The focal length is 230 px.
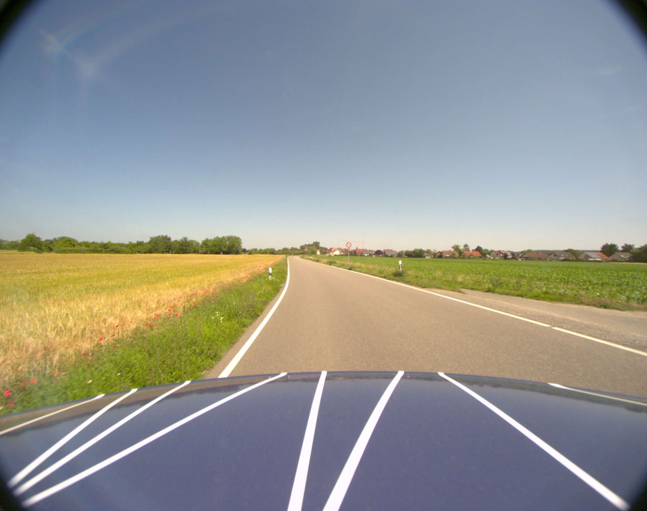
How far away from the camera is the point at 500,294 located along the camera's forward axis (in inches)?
412

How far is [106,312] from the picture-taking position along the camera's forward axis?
22.0 feet

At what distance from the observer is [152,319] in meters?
5.51

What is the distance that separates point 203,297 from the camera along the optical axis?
796 centimetres

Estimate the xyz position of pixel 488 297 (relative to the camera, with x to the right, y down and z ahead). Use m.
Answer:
(7.34, 1.75, 10.20)

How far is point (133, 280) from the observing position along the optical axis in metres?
14.1

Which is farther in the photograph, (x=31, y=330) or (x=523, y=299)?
(x=523, y=299)

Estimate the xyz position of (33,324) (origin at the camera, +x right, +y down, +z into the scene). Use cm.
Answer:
(-744, 169, 581)

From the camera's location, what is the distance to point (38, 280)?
41.7 feet

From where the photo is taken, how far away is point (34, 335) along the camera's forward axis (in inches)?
187

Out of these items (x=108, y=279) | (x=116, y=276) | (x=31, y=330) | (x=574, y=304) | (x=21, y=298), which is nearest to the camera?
(x=31, y=330)

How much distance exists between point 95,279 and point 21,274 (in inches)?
254

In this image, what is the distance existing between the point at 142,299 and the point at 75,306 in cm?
164

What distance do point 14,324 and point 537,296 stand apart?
17081 millimetres

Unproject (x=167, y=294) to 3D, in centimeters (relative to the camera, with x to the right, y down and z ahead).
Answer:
(-645, 150, 929)

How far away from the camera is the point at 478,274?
26677mm

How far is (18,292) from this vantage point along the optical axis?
9.84m

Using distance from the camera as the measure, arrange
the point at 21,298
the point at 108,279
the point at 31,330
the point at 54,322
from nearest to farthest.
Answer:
the point at 31,330 < the point at 54,322 < the point at 21,298 < the point at 108,279

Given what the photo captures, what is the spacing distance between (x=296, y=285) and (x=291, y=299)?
167 inches

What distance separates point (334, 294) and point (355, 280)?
176 inches

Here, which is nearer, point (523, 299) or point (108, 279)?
point (523, 299)

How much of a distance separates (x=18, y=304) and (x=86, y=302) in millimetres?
2722

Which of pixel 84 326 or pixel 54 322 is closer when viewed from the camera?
pixel 84 326
